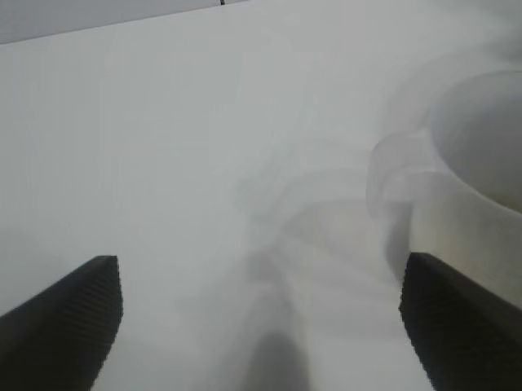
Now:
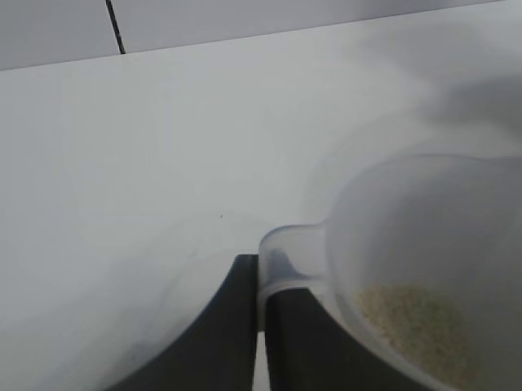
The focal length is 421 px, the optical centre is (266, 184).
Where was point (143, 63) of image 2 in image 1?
[241, 11]
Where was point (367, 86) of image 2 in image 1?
[445, 25]
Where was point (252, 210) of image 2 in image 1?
[338, 127]
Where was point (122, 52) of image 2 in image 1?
[222, 4]
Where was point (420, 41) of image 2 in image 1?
out of view
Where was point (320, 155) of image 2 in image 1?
[398, 85]
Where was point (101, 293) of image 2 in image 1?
[224, 182]
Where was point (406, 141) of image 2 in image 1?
[479, 72]
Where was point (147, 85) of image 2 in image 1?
[245, 30]
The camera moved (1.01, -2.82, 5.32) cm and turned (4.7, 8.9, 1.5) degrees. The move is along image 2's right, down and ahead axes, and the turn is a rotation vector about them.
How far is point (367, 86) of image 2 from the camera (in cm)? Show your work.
In image 1: (445, 25)
Lens distortion: small
Without the rotation = (445, 25) rotated by (-4.7, -8.9, -1.5) degrees = (365, 67)
Parallax in y = 67 - 86 = -19 px
Pixels from centre = 67 - 184 = -117 px
Depth = (focal length * move down - pixels from centre * move ahead) / parallax = (421 * (-2.82) - (-117) * 5.32) / (-19) = (-1187.22 - (-622.44)) / (-19) = -564.78 / (-19) = 29.7 cm
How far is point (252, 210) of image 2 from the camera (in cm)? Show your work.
In image 1: (338, 127)
Lens distortion: small
Without the rotation = (338, 127) rotated by (-4.7, -8.9, -1.5) degrees = (271, 161)
Parallax in y = 161 - 210 = -49 px
Pixels from centre = 161 - 184 = -23 px
Depth = (focal length * move down - pixels from centre * move ahead) / parallax = (421 * (-2.82) - (-23) * 5.32) / (-49) = (-1187.22 - (-122.36)) / (-49) = -1064.86 / (-49) = 21.7 cm
